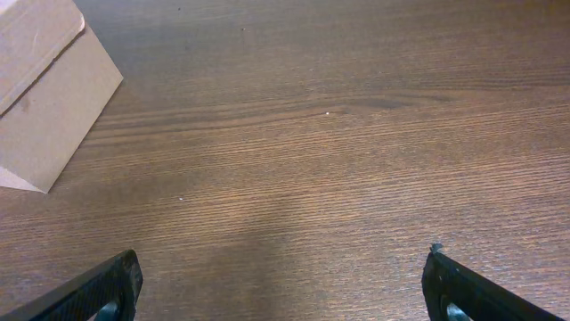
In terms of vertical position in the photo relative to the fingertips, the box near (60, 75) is further up.
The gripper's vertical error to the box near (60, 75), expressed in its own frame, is 3.8 cm up.
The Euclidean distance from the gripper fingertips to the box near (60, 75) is 24.1 cm.
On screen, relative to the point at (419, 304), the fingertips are higher.
